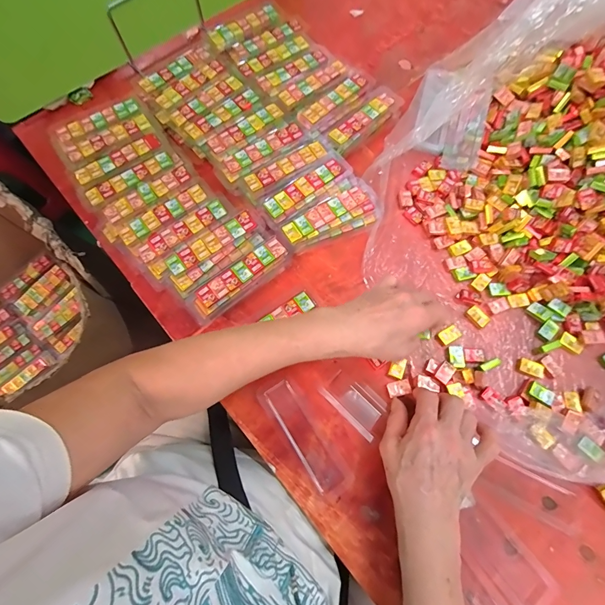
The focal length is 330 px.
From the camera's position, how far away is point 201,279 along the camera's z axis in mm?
414

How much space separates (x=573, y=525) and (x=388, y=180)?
459 millimetres

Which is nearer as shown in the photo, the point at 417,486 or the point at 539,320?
the point at 417,486

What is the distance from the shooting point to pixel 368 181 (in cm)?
47.2

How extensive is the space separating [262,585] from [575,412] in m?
0.364

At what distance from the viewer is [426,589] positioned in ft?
0.891

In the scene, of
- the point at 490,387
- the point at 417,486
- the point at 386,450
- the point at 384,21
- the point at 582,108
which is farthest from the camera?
the point at 384,21

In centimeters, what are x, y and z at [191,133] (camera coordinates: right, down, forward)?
(-16.0, -24.3, 47.4)

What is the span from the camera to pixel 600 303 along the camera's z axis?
0.402 meters

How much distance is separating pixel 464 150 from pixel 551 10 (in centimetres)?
16.8

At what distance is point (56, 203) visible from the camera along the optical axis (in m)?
1.234

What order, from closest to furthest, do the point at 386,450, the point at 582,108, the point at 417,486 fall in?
1. the point at 417,486
2. the point at 386,450
3. the point at 582,108

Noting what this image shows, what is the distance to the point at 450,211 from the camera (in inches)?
17.61

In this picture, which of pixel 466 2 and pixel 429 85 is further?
pixel 466 2

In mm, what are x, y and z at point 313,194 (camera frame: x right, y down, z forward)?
(15, -146, 443)

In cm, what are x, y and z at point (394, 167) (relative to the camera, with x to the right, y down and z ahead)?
(13.7, -20.1, 48.8)

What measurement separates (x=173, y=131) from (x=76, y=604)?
0.547 metres

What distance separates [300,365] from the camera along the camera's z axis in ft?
1.306

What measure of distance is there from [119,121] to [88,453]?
1.528ft

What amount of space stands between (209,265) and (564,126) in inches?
19.67

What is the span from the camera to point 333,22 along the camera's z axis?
595mm

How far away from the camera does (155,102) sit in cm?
50.0
